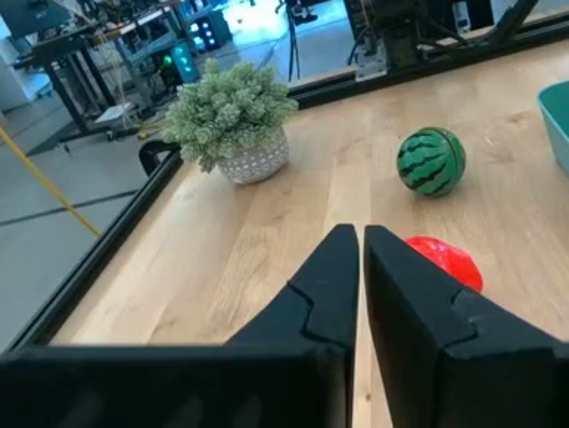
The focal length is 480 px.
1. For a person facing the camera, which one is on their right, the fuzzy pale-green potted plant or the red toy fruit seen at column 435, row 245?
the fuzzy pale-green potted plant
2. If a robot sorting these two by position mixed up its rule and ordered them right-to-left instead of left-to-right, which comes first, the red toy fruit seen at column 435, row 245 or the fuzzy pale-green potted plant?
the red toy fruit
3. Adding atmospheric haze in post, where far objects fade toward gray, which of the red toy fruit seen at column 435, row 245 or the fuzzy pale-green potted plant would fade more toward gray?
the fuzzy pale-green potted plant
4. Suppose you list the objects from nearest to farthest relative to the camera. Is the fuzzy pale-green potted plant listed later than the red toy fruit seen at column 435, row 245?
yes
